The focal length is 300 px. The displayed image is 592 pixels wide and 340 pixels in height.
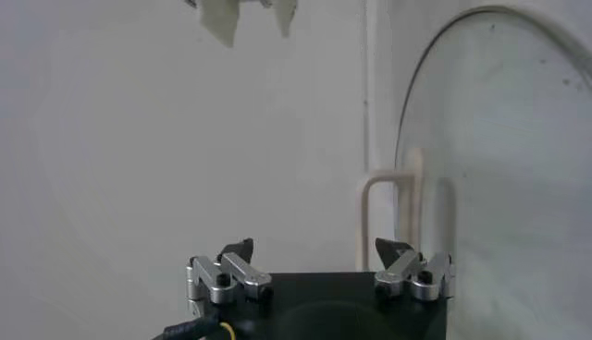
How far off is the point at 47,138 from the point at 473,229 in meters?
0.752

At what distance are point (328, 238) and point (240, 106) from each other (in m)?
0.315

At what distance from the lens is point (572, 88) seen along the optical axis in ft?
0.421

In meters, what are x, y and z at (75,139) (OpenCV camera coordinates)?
(-0.451, -0.066, 0.607)

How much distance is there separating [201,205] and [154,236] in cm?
12.1

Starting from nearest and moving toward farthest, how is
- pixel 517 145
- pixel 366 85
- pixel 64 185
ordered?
pixel 517 145, pixel 366 85, pixel 64 185

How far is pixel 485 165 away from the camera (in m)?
0.192

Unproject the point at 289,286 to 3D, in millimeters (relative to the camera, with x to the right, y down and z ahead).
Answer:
(-5, 61, 163)

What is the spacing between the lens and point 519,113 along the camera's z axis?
15.9 centimetres

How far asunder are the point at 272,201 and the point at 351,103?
9.70 inches

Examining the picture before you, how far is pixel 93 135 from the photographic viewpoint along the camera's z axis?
605 millimetres

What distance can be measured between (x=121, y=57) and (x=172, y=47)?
0.102 meters

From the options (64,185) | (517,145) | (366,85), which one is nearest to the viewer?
(517,145)

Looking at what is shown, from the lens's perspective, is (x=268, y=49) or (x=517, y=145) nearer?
(x=517, y=145)

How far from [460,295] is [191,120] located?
1.756 ft

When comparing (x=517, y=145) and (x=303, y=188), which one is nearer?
(x=517, y=145)

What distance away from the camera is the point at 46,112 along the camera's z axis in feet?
1.974

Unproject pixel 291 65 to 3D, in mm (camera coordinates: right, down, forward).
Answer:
(-14, -205, 577)

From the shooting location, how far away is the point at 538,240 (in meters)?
0.148

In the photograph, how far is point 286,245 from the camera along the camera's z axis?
620 mm

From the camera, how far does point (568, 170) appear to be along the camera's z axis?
0.131 m

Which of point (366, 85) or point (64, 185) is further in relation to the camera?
point (64, 185)

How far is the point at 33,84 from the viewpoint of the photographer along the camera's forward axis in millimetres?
597
